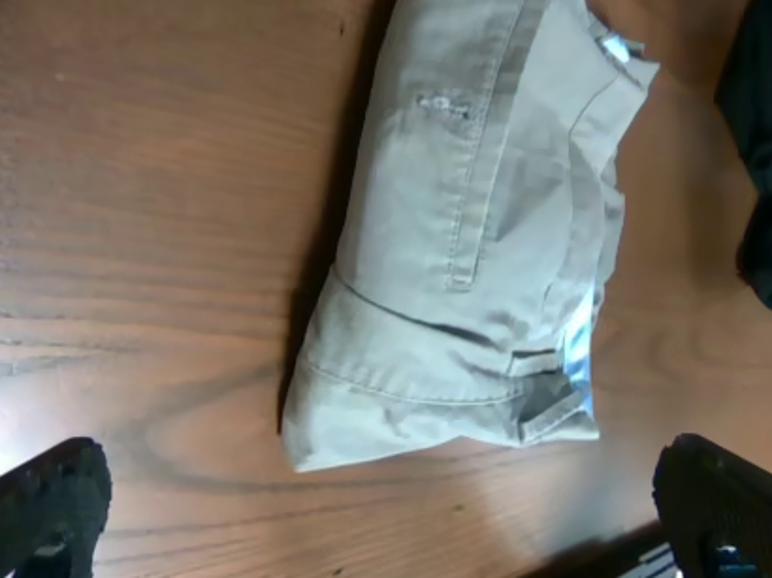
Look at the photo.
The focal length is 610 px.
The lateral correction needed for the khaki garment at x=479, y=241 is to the right.
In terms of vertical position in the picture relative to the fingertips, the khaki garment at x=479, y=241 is further up.
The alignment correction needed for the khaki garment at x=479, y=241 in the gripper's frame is 1.6 inches right and 1.5 inches down.
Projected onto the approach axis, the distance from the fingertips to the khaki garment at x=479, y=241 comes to 6.5 inches.
